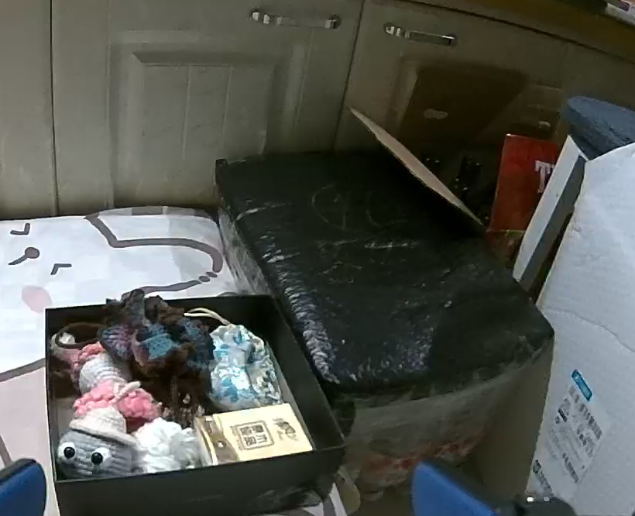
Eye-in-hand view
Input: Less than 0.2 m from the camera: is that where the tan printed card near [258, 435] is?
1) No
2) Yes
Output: 1
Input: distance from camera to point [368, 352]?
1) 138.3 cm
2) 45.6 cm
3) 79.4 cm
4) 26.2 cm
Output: 2
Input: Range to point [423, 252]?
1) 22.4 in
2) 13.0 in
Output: 1
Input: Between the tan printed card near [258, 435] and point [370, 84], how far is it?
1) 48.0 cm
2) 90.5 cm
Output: 1
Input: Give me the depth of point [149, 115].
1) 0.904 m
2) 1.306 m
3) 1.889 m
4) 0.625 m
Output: 4
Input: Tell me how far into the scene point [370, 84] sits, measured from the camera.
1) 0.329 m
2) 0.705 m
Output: 2
